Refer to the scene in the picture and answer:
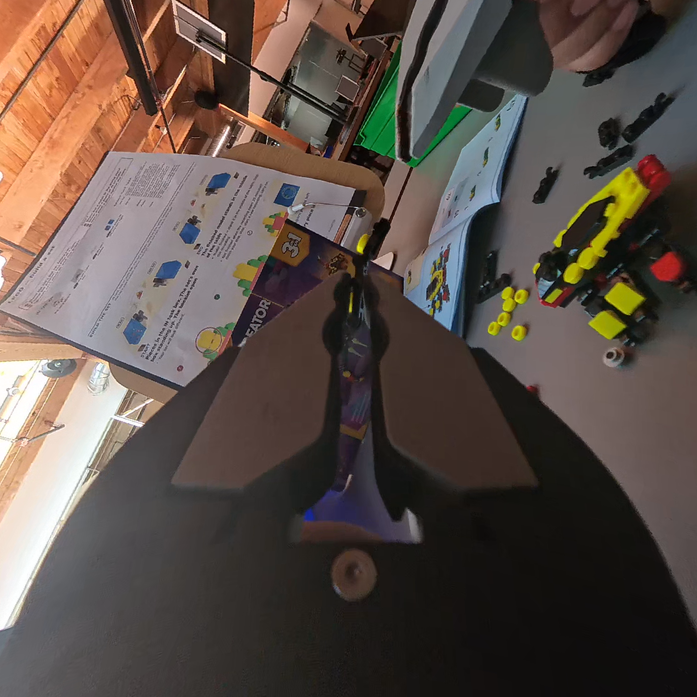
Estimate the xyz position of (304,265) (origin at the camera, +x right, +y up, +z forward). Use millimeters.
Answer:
(-39, 76, 332)

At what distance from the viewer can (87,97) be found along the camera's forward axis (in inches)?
150.90

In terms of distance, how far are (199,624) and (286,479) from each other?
0.93 inches

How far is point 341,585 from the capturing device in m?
0.05

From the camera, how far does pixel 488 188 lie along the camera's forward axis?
0.933ft

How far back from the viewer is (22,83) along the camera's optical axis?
3.14 m

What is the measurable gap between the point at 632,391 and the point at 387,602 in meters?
0.13

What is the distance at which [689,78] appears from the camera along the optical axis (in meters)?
0.15

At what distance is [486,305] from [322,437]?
0.640 feet

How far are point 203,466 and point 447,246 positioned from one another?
255 millimetres

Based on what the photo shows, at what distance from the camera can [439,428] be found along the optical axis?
0.250ft

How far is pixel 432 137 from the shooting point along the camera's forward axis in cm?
15.7

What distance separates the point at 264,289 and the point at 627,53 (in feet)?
0.92

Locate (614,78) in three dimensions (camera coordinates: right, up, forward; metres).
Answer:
(0.156, 0.158, 0.202)

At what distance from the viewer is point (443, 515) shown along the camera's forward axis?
6.2cm

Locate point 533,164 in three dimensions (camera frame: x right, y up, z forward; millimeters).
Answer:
(130, 130, 250)

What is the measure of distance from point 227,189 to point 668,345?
0.47 m

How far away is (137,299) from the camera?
446mm
